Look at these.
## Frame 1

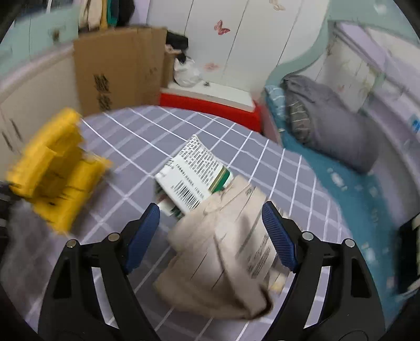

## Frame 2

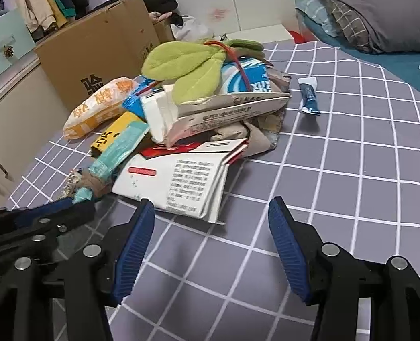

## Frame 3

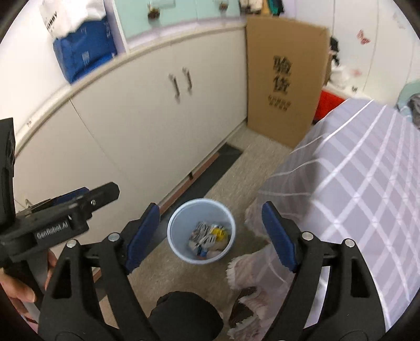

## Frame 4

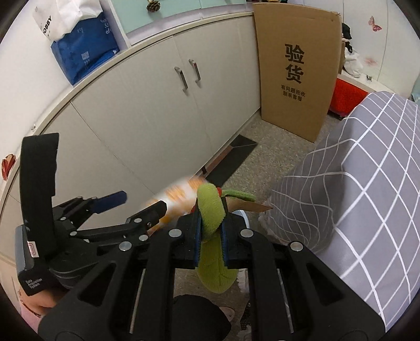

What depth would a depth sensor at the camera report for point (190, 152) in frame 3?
Point (190, 152) in frame 3 is at a depth of 84.8 cm.
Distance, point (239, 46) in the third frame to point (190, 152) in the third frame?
The straight-line distance between point (239, 46) in the third frame and point (190, 152) in the third frame is 65.4 cm.
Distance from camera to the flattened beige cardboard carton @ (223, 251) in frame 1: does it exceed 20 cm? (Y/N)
N.
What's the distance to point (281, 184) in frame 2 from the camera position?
Looking through the camera, point (281, 184) in frame 2 is about 18.7 cm away.
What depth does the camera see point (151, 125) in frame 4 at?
The range from the camera to point (151, 125) in frame 4 is 53.5 cm.
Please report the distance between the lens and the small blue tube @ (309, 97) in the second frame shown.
The image puts the small blue tube @ (309, 97) in the second frame shown at a depth of 21.8 cm.
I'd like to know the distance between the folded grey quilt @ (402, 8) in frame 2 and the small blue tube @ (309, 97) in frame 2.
The small blue tube @ (309, 97) in frame 2 lies at a distance from the folded grey quilt @ (402, 8) in frame 2 of about 93.3 cm.
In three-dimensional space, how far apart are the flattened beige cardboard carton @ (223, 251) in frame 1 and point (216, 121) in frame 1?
Measured point to point, the flattened beige cardboard carton @ (223, 251) in frame 1 and point (216, 121) in frame 1 are 20.9 cm apart.
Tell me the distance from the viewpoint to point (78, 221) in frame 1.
In camera coordinates, point (78, 221) in frame 1 has a depth of 11.0 cm.
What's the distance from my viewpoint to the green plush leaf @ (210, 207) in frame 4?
The z-distance from the camera to the green plush leaf @ (210, 207) in frame 4 is 9.3 cm.
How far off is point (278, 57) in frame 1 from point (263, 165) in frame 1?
Point (263, 165) in frame 1 and point (278, 57) in frame 1 are 127.5 cm apart.
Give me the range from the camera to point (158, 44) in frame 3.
Looking through the camera, point (158, 44) in frame 3 is about 41.8 cm away.
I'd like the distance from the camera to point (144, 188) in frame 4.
Looking through the camera, point (144, 188) in frame 4 is about 64.4 cm away.
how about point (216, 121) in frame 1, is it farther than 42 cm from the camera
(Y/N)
N.
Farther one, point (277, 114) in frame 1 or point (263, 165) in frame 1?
Of point (277, 114) in frame 1 and point (263, 165) in frame 1, the one farther from the camera is point (277, 114) in frame 1.
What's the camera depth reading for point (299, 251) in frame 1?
Point (299, 251) in frame 1 lies at roughly 6.2 cm from the camera.
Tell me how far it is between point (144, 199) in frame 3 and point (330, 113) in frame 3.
The segment joining point (144, 199) in frame 3 and point (330, 113) in frame 3 has a length of 77.6 cm.
